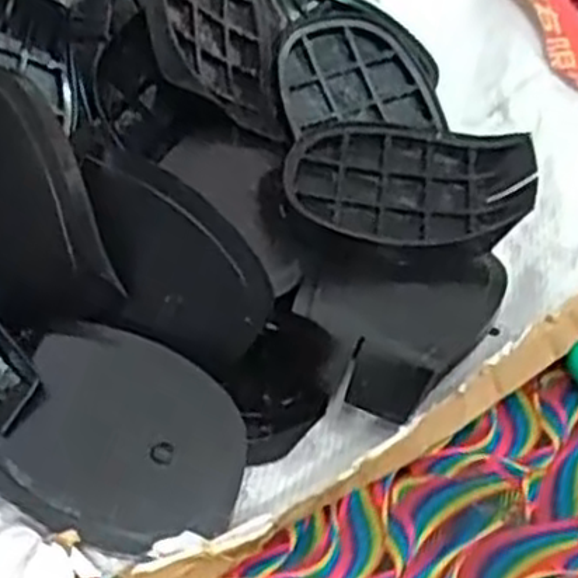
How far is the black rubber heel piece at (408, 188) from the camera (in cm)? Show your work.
Edge pixels: (281, 178), (535, 199)
Actual span: about 13.2 cm
Apparent span = sqrt((535 - 281)^2 + (199 - 178)^2) = 255 px
Focal length: about 970 px
Depth = focal length * actual span / apparent span = 970 * 13.2 / 255 = 50.2 cm
